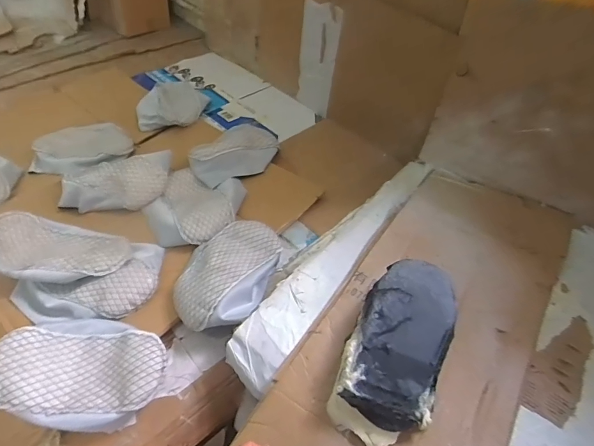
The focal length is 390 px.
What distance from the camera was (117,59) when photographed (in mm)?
1620

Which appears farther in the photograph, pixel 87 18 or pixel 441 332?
pixel 87 18

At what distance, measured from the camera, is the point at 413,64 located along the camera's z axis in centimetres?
101.1

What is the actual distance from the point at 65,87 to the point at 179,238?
855mm

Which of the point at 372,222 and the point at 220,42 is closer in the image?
the point at 372,222

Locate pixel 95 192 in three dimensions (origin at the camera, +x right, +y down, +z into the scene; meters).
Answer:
(-0.524, -0.079, 1.013)

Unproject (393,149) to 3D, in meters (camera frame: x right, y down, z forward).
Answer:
(0.292, -0.223, 1.177)

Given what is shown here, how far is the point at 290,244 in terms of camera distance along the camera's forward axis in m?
1.010

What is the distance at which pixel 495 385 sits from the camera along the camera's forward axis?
2.194ft

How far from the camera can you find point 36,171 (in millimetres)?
1150

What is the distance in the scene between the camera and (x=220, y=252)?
2.933 feet

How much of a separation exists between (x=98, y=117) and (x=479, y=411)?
53.00 inches

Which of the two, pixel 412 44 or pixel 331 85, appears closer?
pixel 412 44

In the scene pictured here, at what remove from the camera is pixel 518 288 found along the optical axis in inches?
31.65

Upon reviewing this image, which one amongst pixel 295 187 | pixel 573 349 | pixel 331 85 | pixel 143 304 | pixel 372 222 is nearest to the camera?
pixel 573 349

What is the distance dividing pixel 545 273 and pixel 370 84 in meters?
0.697

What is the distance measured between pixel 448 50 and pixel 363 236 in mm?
477

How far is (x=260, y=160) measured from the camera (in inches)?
44.41

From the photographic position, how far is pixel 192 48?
168.6 centimetres

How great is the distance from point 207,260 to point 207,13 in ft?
3.963

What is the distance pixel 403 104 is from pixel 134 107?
0.900m

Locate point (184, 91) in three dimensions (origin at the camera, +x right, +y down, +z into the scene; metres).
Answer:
(-0.400, -0.468, 1.380)

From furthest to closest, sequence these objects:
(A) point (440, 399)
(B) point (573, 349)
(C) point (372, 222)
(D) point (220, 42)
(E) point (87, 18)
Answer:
(E) point (87, 18) → (D) point (220, 42) → (C) point (372, 222) → (B) point (573, 349) → (A) point (440, 399)
